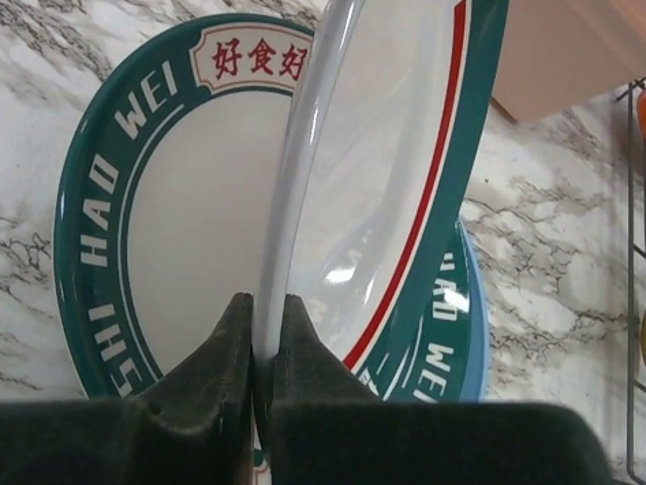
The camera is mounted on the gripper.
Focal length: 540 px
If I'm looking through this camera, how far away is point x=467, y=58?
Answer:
0.209 m
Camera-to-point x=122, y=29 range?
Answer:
0.253 m
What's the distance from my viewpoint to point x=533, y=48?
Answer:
0.352 m
